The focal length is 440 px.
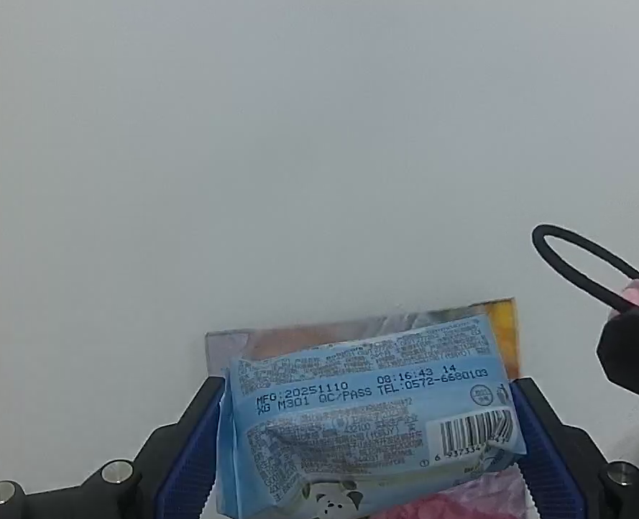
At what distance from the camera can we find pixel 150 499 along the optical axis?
0.221ft

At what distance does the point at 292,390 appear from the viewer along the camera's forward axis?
98 millimetres

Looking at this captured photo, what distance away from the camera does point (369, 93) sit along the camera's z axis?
1.359 ft

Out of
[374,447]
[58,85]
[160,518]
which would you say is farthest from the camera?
[58,85]

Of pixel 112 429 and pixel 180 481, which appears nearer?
pixel 180 481

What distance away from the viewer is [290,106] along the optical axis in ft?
1.35

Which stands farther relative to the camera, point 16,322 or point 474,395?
point 16,322

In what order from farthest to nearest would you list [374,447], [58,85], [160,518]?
[58,85] > [374,447] > [160,518]

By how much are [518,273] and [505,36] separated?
0.876 ft

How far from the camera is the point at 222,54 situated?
16.01 inches

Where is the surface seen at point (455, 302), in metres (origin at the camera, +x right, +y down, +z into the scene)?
(0.135, 0.043, 0.425)

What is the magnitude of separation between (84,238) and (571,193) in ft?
1.71

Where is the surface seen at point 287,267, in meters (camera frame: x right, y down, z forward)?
(-0.030, 0.008, 0.419)

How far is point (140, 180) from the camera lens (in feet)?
1.34

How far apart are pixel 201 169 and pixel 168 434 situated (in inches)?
14.09

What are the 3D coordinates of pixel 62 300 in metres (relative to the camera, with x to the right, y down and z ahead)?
(-0.274, 0.042, 0.411)

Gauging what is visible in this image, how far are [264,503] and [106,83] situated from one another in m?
0.45

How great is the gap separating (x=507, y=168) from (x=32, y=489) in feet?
2.24

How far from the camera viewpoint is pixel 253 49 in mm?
408

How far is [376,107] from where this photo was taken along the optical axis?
415 mm

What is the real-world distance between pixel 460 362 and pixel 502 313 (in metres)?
0.34

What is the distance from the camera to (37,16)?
0.39 meters
